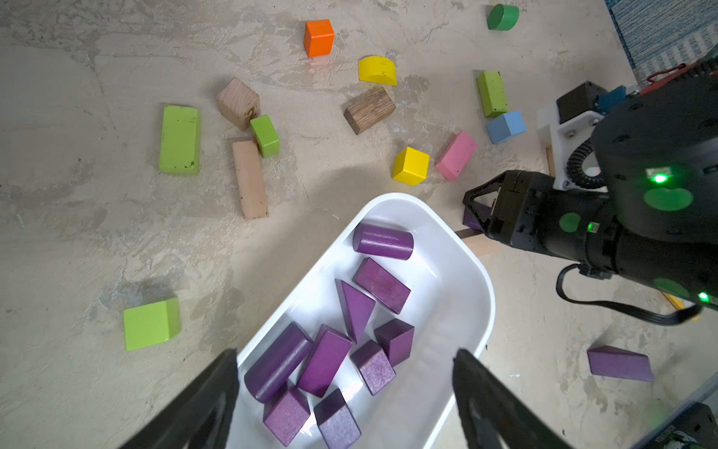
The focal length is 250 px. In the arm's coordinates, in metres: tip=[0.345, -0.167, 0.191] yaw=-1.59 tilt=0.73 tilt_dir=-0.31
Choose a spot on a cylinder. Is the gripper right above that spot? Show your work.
Cylinder: pixel (377, 240)
Where the gripper would land: (305, 308)
Error right in the image: about 0.067 m
Error up in the image: about 0.063 m
Image right, in the arm's axes = (cos(yaw), sin(yaw)) = (cos(-1.59), sin(-1.59)) = (-0.019, -1.000)
Image up, in the arm's axes = (-sin(yaw), cos(yaw)) = (1.000, -0.019)
Move = error right * image right + error up * image up = 0.067 * (-0.019, -1.000) + 0.063 * (1.000, -0.019) = (0.062, -0.068) m
Target = tip + move = (0.345, -0.167) + (0.062, -0.068) = (0.407, -0.235) m
Distance to move = sqrt(0.062^2 + (-0.068)^2) = 0.092 m
Lined up (within 0.02 m)? 0.092 >= 0.02, so no
